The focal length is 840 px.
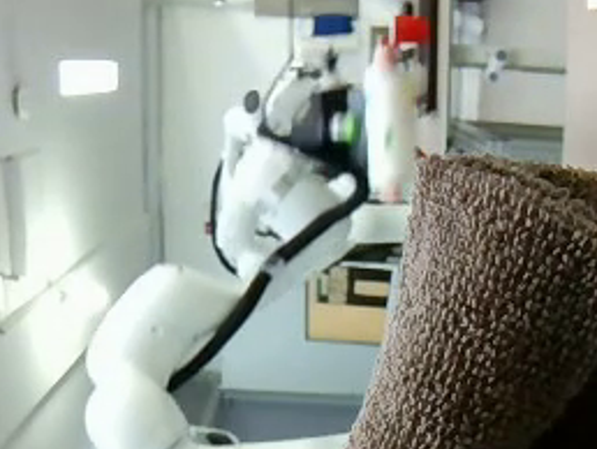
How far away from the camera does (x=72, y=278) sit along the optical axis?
4.337 m

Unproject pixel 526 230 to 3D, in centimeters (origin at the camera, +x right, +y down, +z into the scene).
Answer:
(2.9, 0.0, 10.6)

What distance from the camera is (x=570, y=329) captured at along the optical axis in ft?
0.351

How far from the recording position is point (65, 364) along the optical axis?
4.203 meters

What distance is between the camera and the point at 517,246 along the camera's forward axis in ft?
0.350

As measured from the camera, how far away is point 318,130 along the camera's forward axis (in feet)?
3.313

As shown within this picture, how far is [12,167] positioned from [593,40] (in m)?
3.149

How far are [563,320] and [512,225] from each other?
14 millimetres

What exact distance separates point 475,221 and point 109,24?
16.869ft

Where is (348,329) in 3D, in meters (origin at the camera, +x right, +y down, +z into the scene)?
(0.209, 0.431, 3.465)

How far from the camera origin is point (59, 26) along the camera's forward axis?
4.194 meters

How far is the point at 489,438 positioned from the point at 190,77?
6062 mm

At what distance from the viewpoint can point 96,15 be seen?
4.745m

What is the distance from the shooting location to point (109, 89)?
4.942 metres

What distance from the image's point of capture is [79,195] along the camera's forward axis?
175.78 inches

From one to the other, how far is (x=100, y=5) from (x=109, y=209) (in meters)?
1.224

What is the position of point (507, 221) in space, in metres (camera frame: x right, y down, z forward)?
(0.027, -0.001, 0.107)
